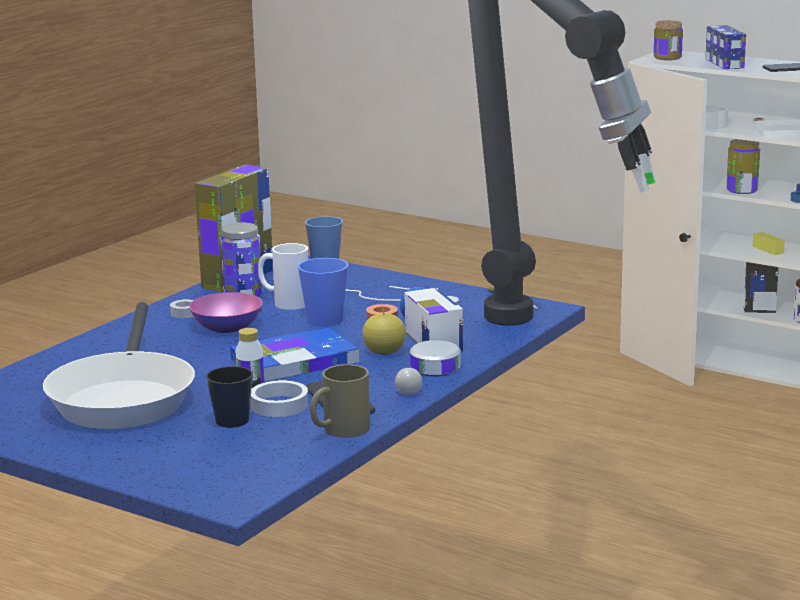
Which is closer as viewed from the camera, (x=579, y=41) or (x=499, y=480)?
(x=579, y=41)

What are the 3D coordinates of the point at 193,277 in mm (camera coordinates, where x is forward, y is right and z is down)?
(5604, -732, -80)

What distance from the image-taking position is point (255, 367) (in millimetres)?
2546

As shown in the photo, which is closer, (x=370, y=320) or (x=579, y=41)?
(x=579, y=41)

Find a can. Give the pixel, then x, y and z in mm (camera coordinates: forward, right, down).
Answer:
(435, 358), at (2614, 59, 97)

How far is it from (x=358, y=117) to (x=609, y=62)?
3.815 meters

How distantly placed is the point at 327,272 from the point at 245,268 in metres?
0.177

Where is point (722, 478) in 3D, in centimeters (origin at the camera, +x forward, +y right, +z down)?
(399.0, 81.4, 45.1)

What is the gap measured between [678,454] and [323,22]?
281.6 centimetres

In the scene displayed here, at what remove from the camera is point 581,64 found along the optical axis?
18.638 feet

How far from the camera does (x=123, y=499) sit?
2241 millimetres

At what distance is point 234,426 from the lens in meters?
2.444

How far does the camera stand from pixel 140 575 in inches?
140.95

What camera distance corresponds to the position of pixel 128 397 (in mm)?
2558

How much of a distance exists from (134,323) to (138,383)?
0.482 ft

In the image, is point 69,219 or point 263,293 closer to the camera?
point 263,293

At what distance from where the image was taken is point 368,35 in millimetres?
6170

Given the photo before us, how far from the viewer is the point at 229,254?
2977 mm
